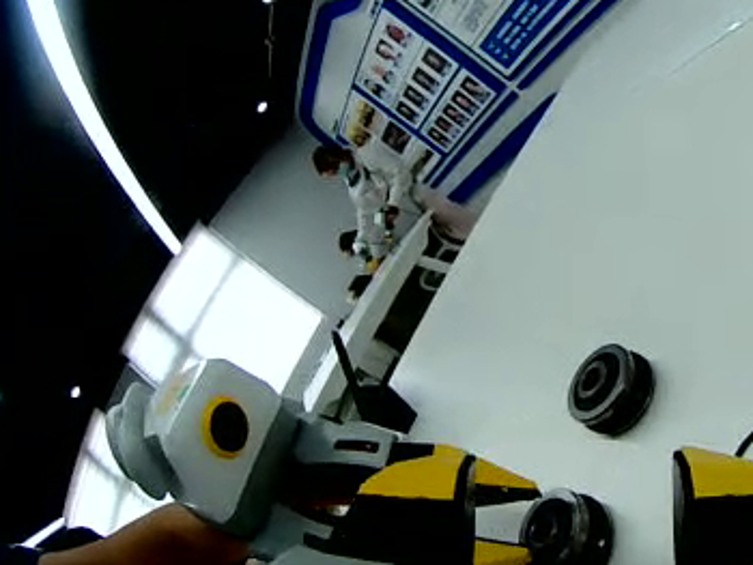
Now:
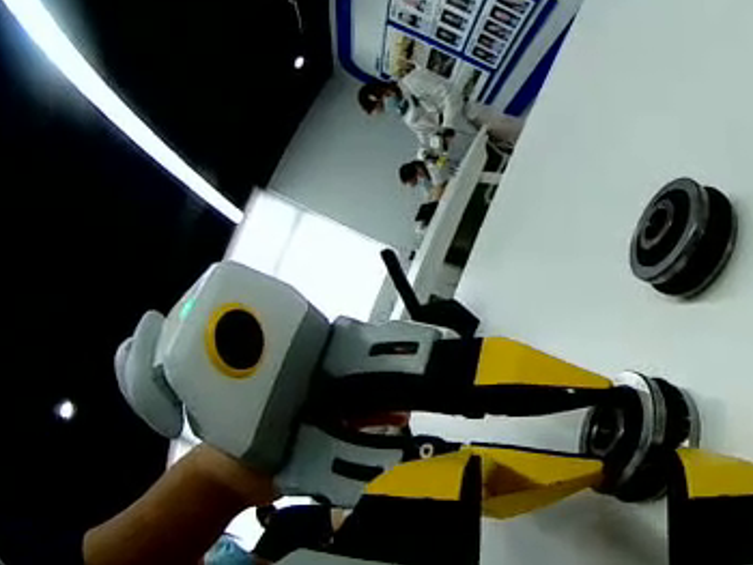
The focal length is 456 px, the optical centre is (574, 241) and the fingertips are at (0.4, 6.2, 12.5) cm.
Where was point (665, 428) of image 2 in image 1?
[588, 530]
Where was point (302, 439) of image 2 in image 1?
[275, 513]
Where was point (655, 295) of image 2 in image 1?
[586, 432]
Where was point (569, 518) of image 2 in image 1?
out of view
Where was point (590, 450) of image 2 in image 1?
[529, 542]
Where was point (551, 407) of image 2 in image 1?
[492, 500]
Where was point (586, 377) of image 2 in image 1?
[517, 479]
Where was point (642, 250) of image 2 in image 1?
[578, 398]
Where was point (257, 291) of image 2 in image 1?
[243, 388]
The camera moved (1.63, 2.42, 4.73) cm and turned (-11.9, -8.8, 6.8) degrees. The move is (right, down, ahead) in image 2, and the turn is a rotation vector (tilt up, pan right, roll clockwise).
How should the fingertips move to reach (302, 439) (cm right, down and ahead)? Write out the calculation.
Match in image 1: (275, 513)
Lens distortion: too large to triangulate
Estimated depth ≈ 13.6 cm
Right of the camera ≈ -10.1 cm
Down from the camera ≈ 7.4 cm
Offset = (right, down, depth) − fingertips = (-10.1, 7.4, 13.6) − (0.4, 6.2, 12.5) = (-10.5, 1.2, 1.1) cm
Between the fingers? no
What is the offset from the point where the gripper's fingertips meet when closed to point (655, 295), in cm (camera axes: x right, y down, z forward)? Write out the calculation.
Match in image 1: (586, 432)
Lens distortion: too large to triangulate
Estimated depth ≈ 18.3 cm
Right of the camera = (x − centre x) × depth / focal length = (655 − 574) × 18.3 / 456 = 3.3 cm
Down from the camera = (y − centre y) × depth / focal length = (295 − 241) × 18.3 / 456 = 2.2 cm
Offset = (right, down, depth) − fingertips = (3.3, 2.2, 18.3) − (0.4, 6.2, 12.5) = (2.9, -4.0, 5.8) cm
Between the fingers? no
